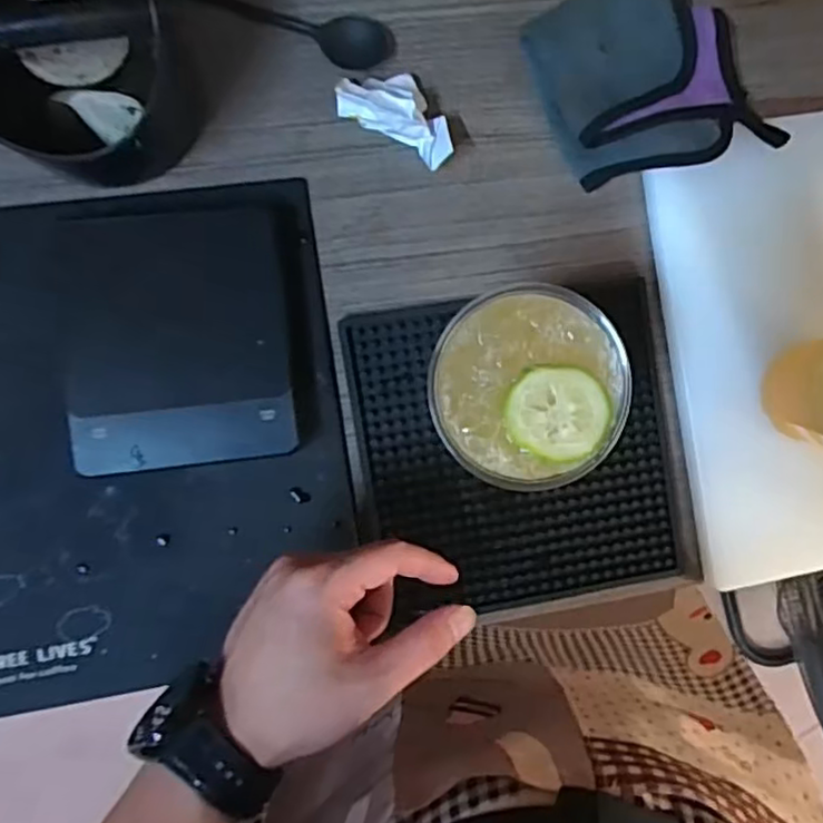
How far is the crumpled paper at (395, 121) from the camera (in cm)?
44.1
